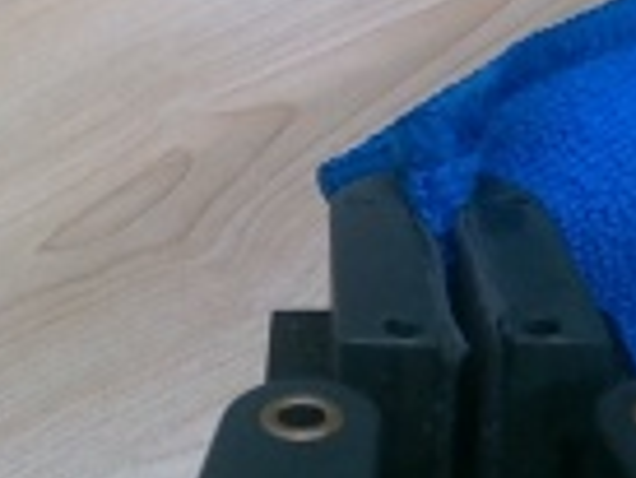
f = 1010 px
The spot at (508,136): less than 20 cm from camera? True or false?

true

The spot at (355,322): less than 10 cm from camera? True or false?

true

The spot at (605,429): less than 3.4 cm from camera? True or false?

false

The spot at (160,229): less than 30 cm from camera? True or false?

true

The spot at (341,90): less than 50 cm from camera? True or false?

true

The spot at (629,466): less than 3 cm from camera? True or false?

false

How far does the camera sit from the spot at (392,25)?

approx. 23.5 cm

